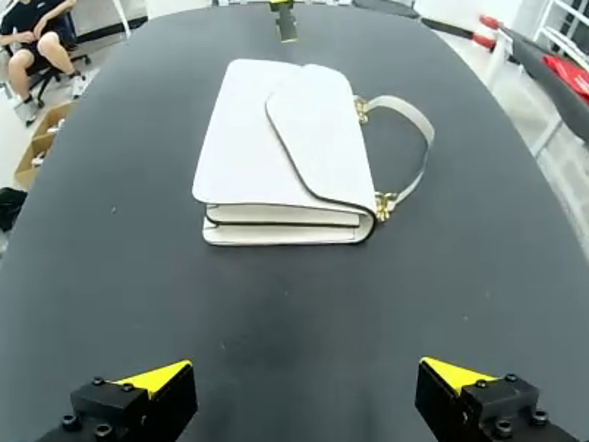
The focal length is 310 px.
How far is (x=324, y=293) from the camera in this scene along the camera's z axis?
0.751ft

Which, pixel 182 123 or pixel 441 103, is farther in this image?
pixel 441 103

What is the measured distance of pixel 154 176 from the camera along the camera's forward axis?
0.945ft

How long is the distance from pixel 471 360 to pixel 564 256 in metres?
0.203

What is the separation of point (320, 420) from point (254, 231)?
0.149 metres

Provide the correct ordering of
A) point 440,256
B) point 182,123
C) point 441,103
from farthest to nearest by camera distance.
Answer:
point 441,103 → point 182,123 → point 440,256

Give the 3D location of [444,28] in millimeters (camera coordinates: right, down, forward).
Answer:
(1624, -2199, 2673)

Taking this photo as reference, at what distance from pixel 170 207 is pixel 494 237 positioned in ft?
1.039

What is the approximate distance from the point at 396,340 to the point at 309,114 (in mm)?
195

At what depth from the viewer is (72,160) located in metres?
0.304

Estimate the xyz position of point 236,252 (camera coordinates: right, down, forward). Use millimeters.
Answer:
(-46, 25, 244)

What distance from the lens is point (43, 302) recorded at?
0.675 ft

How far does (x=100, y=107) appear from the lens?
364 millimetres

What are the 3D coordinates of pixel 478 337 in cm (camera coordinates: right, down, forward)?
(15.3, 9.4, 21.1)

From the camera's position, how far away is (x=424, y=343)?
0.685ft

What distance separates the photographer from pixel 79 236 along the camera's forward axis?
0.245 m

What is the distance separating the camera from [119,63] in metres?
0.445

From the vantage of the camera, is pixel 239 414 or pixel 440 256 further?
pixel 440 256

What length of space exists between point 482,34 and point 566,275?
145.31 inches

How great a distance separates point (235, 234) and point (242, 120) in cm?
9.4

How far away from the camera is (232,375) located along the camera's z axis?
191 millimetres

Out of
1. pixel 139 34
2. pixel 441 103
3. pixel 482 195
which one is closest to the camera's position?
pixel 482 195
